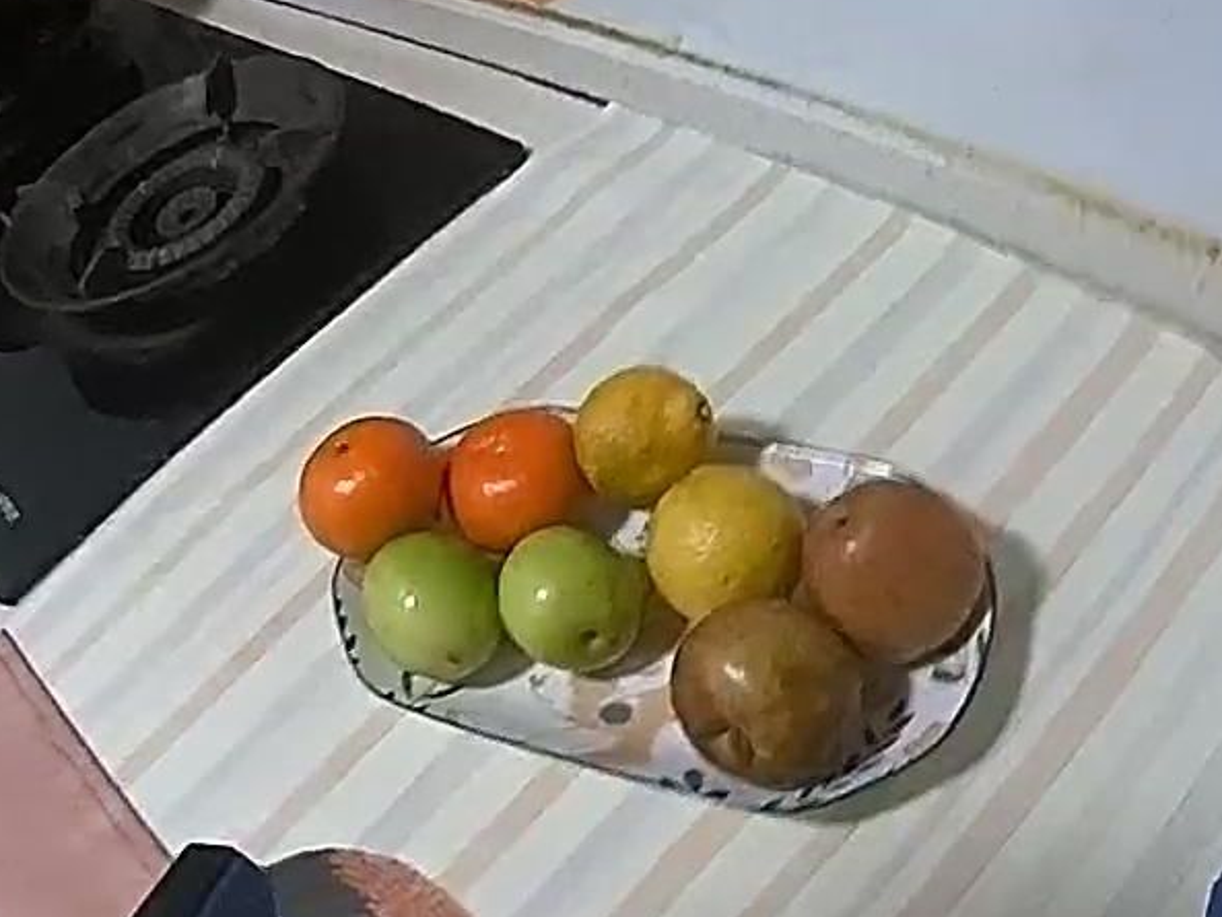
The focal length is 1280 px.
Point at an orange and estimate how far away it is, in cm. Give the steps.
Location: (371, 483)
Opposite edges: (301, 521), (433, 448)
Span in the image = sqrt((433 - 301)**2 + (521 - 448)**2) = 151 px
Actual span ~ 6.2 cm
Depth = focal length * actual span / span in the image = 1280 * 6.2 / 151 = 52.6 cm
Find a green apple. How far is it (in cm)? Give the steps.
Location: (565, 594)
Opposite edges: (500, 583), (639, 613)
Span in the image = sqrt((639 - 500)**2 + (613 - 583)**2) = 142 px
Actual span ~ 5.4 cm
Depth = focal length * actual span / span in the image = 1280 * 5.4 / 142 = 48.7 cm
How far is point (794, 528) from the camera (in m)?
0.471
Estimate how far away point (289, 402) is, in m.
0.640
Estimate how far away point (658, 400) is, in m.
0.491
